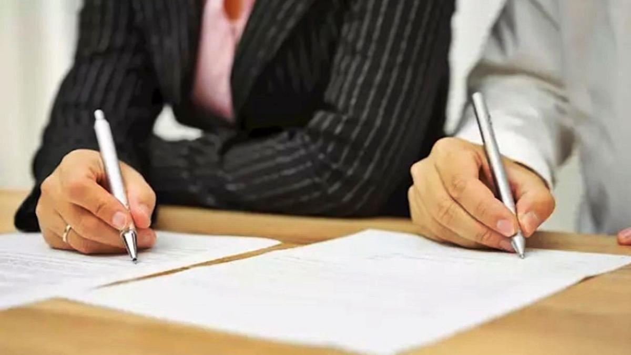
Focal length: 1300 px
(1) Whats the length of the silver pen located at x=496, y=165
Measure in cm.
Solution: close to 13.0 centimetres
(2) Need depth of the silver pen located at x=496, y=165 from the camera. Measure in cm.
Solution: Close to 97.7 centimetres.
